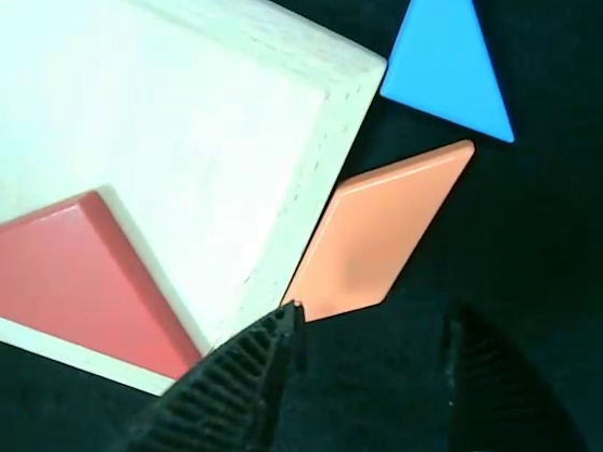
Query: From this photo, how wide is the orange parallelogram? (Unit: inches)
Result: Around 1 inch across.
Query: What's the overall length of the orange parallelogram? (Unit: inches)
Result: It comes to about 2 inches.
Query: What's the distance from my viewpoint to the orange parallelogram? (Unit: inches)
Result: Roughly 5 inches.
